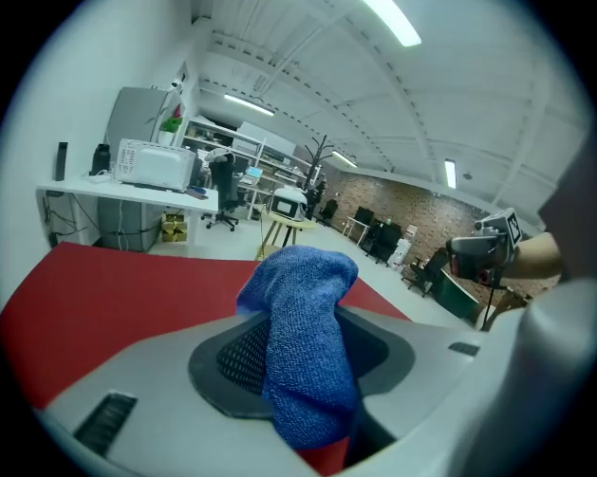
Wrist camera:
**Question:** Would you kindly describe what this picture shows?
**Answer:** A gripper's wide-angle view shows a blue cloth held over a red surface, in a bright room with white shelving, desks and office chairs.

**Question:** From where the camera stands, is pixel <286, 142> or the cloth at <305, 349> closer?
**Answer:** The cloth at <305, 349>

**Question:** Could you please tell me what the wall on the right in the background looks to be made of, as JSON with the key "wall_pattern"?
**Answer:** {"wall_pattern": "brick"}

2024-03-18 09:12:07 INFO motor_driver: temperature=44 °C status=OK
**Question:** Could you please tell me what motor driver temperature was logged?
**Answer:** 44 °C

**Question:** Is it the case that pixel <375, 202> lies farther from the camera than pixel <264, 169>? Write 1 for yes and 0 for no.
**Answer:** 1

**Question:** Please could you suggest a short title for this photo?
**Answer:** Gripper at Work in a Bright Workshop

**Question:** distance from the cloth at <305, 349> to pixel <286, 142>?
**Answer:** 5.58 m

